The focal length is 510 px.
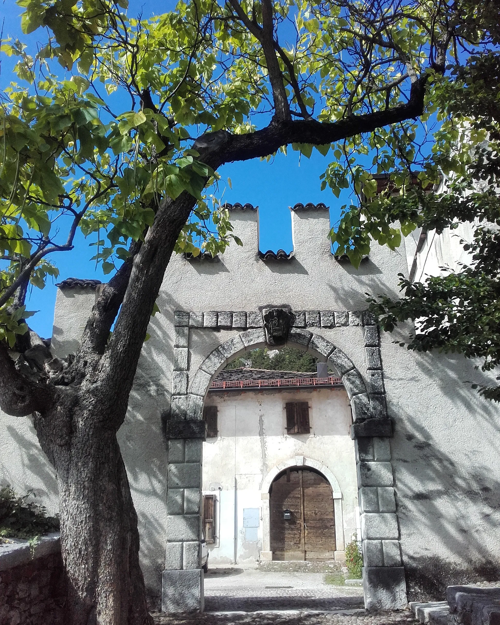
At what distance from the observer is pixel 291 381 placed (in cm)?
1415

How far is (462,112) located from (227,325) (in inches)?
147

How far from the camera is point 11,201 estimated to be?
8.54 ft

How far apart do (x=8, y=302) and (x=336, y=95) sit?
13.0 feet

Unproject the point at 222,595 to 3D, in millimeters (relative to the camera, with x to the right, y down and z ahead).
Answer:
(-390, 4071, 7340)

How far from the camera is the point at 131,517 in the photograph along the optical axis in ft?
11.0

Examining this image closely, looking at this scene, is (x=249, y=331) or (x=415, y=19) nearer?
(x=415, y=19)

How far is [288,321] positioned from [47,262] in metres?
2.97

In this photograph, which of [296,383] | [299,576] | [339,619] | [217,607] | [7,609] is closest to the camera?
[7,609]

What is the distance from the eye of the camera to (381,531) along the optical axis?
5746mm

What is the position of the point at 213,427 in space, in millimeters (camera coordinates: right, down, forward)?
(-1019, 3230, 14398)

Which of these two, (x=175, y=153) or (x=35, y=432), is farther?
(x=35, y=432)

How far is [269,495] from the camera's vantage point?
1377 centimetres

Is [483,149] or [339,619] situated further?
[339,619]

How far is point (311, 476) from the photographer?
45.8 feet

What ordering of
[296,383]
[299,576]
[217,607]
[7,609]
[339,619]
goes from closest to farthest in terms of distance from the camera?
[7,609]
[339,619]
[217,607]
[299,576]
[296,383]

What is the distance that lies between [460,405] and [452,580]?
1.95 meters

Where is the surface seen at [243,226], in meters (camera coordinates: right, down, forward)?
(-0.08, -1.20, 7.12)

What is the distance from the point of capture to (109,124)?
269cm

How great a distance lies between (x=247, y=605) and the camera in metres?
6.28

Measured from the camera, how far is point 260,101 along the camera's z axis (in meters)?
5.32

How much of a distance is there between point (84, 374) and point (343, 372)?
12.1 feet

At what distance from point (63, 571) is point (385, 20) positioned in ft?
17.0
